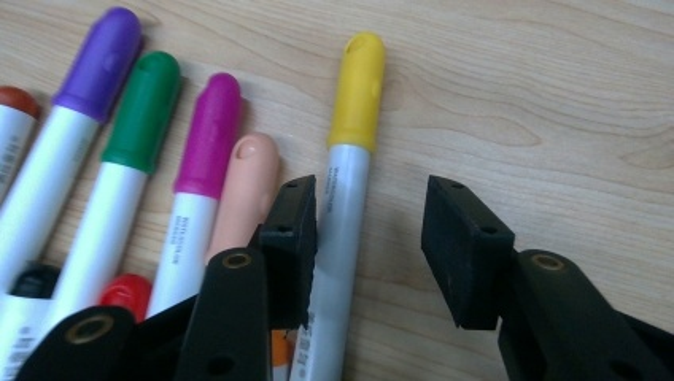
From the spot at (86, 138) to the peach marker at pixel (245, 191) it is 2.7 in.
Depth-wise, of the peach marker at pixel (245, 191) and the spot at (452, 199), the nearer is the spot at (452, 199).
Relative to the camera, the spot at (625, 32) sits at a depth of 5.4 in.
